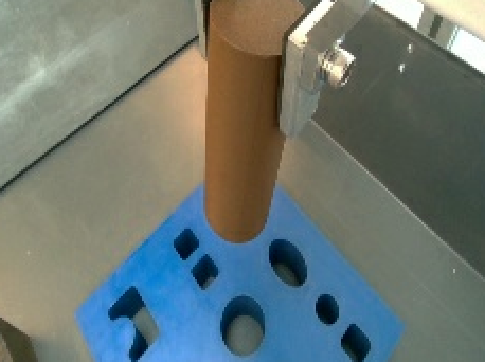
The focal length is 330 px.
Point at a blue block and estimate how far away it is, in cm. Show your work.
Position in the image: (327, 335)
Endpoints: (83, 302), (382, 302)
Size in pixels = 382 - 83 = 299 px
Physical size ≈ 29.8 cm
Depth = focal length * physical size / size in pixels = 330 * 29.8 / 299 = 32.9 cm
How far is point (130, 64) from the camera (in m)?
0.540
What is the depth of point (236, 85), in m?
0.126
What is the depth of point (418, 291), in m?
0.375
